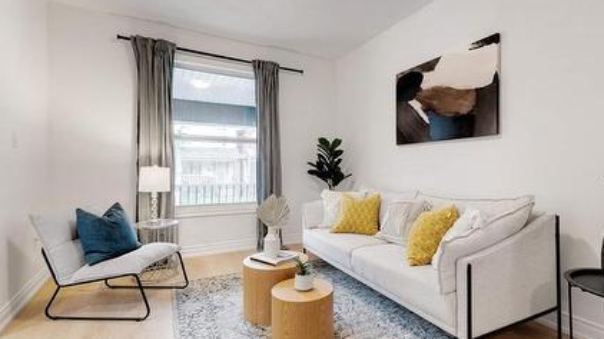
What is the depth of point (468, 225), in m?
2.064
